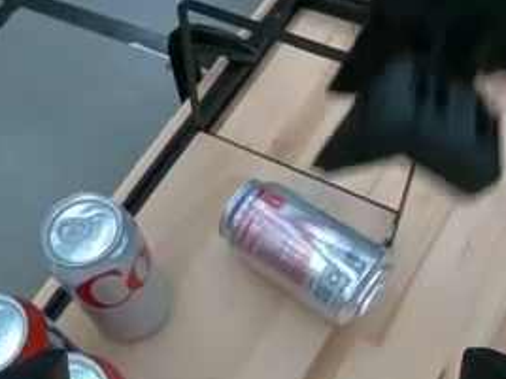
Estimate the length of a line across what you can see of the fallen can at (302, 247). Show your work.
Physical size ≈ 6.2 cm
Edge pixels: (279, 283), (326, 213)
Size in the image = √((326 - 279)² + (283 - 213)²) = 84 px
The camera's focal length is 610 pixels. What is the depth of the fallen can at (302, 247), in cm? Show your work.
Distance = focal length × physical size / size in the image = 610 × 6.2 / 84 = 45.0 cm
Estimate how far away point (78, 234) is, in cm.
39.9
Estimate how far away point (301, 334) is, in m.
0.47
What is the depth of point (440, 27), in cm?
25.3
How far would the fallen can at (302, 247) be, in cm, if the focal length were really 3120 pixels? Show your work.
Distance = focal length × physical size / size in the image = 3120 × 6.2 / 84 = 230.3 cm
